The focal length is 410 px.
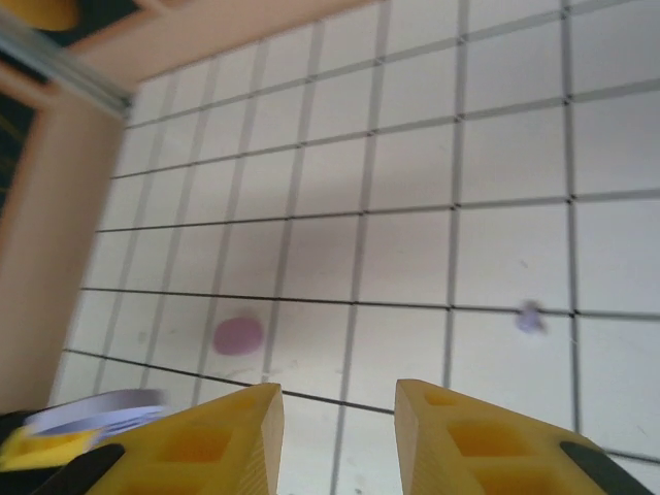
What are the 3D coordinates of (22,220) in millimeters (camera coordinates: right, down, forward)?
(-511, -53, 670)

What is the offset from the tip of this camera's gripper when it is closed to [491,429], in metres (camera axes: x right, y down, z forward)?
(0.026, -0.004, -0.023)

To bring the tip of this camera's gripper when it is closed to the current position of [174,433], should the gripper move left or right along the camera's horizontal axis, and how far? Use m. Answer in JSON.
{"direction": "left", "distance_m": 0.028}

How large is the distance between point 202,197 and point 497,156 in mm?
399

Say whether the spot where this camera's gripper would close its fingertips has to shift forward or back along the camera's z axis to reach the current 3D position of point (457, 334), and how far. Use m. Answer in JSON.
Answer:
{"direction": "forward", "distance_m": 0.274}

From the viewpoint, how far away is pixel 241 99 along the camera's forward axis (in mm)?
611

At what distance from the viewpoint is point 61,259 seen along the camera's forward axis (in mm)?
716

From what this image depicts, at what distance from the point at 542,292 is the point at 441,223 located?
0.366 feet

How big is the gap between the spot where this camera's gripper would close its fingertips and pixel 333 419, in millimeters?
335

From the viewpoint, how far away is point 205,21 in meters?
0.611

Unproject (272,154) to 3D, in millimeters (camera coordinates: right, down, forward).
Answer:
(-76, -131, 545)

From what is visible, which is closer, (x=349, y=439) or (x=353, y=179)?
(x=349, y=439)

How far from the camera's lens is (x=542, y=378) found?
325mm

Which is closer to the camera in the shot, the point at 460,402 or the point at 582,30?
the point at 460,402

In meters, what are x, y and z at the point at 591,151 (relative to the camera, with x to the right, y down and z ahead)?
(0.230, -0.089, 0.355)

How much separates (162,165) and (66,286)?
0.920 feet

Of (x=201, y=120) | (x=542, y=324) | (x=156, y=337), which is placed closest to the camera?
(x=542, y=324)

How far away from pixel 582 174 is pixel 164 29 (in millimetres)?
627

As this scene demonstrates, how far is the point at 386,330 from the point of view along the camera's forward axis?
0.400 m

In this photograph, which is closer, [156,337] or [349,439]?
[349,439]

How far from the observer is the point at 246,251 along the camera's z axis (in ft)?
1.703

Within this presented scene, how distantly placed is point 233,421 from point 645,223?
0.370m

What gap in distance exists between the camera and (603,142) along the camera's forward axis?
35.2 cm

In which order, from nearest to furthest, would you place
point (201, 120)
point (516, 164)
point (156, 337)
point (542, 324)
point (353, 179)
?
point (542, 324), point (516, 164), point (353, 179), point (156, 337), point (201, 120)

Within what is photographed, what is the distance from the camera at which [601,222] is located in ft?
1.103

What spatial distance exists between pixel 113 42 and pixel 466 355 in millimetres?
731

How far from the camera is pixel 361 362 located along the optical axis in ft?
1.325
